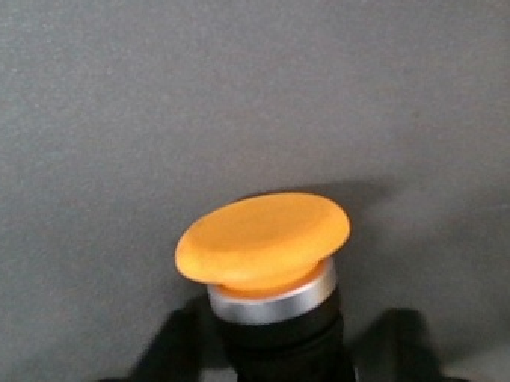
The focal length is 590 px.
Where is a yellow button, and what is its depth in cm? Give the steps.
Location: (260, 245)
Endpoints: (178, 244), (341, 244)
Size in pixels = 341 − 178 = 163 px
True size ≈ 3.7 cm
Distance from the camera = focal length × true size ÷ size in pixels = 590 × 3.7 ÷ 163 = 13.4 cm
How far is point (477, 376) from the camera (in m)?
0.16
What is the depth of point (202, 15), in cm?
13.7
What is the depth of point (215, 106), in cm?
14.2
